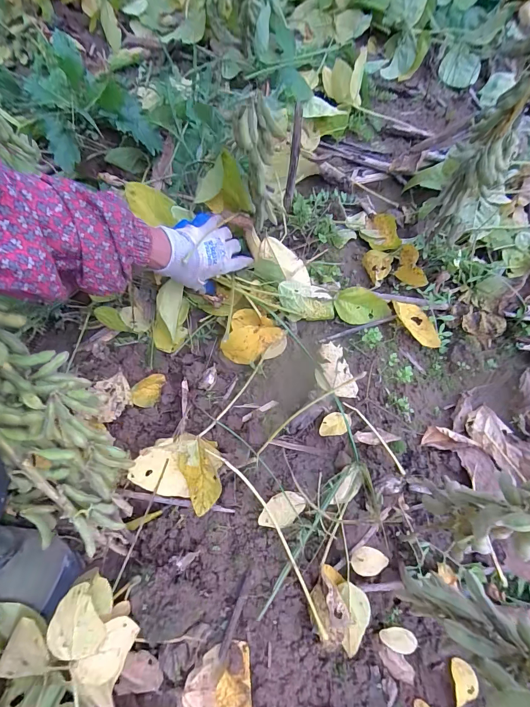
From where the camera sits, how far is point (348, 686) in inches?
15.57

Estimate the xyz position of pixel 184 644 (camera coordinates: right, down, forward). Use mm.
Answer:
(-94, 339, 394)

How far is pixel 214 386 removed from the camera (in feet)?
1.723

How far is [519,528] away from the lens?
0.185 meters

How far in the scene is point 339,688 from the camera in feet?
1.293

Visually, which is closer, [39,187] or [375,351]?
[39,187]

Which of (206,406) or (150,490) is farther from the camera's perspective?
(206,406)

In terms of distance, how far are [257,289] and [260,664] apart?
47.3 centimetres

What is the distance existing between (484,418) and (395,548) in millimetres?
223

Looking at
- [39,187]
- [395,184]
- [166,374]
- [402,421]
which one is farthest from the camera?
[395,184]

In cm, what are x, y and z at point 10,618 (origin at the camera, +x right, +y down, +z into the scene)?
(-27.5, 28.6, 36.5)

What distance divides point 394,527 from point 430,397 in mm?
196

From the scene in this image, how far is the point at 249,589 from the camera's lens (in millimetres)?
417

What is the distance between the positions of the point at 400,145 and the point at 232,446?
751 millimetres

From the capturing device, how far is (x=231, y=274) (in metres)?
0.511

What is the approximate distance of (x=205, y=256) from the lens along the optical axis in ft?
1.474

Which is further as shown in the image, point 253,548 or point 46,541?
point 253,548

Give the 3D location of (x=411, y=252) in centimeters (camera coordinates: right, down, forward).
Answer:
(23.7, -16.3, 54.5)

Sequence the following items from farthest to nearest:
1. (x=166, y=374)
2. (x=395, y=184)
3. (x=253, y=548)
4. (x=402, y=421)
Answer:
(x=395, y=184) > (x=166, y=374) > (x=402, y=421) > (x=253, y=548)

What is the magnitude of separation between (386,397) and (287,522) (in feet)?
0.722

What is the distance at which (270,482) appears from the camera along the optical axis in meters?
0.474

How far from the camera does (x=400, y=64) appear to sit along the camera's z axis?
0.960 meters

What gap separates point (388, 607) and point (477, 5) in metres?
1.631
